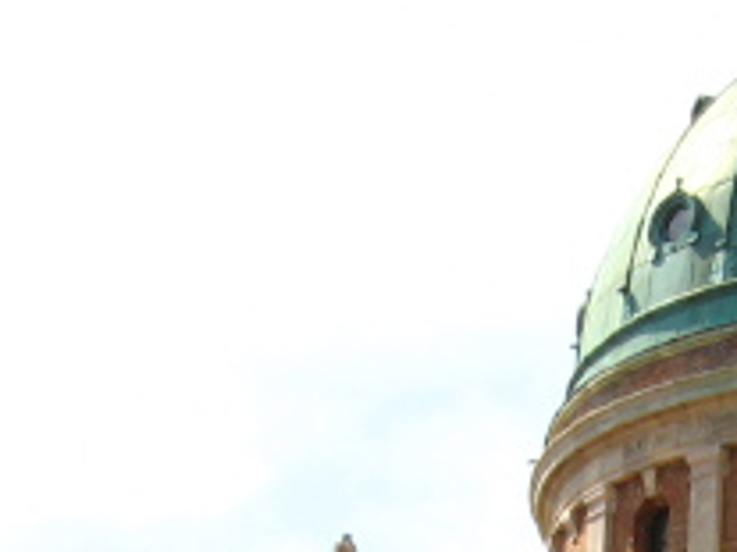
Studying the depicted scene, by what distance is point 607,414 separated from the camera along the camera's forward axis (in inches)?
1588

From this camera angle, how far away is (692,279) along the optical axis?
40.3 meters

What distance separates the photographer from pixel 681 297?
132 ft

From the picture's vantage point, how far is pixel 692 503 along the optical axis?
39.0 metres

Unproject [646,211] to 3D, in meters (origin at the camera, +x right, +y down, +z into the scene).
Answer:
(2.98, -0.69, 41.85)

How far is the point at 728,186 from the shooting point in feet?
134

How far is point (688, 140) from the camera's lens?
42287 millimetres

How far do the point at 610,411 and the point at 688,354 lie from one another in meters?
1.12

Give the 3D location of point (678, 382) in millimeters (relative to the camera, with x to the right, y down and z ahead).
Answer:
(3137, 1083, 39459)

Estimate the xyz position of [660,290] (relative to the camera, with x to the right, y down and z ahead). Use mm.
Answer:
(3042, 147, 40609)

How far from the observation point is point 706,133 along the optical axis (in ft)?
138

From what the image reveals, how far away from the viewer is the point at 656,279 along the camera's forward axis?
134 feet

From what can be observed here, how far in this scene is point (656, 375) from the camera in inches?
1573
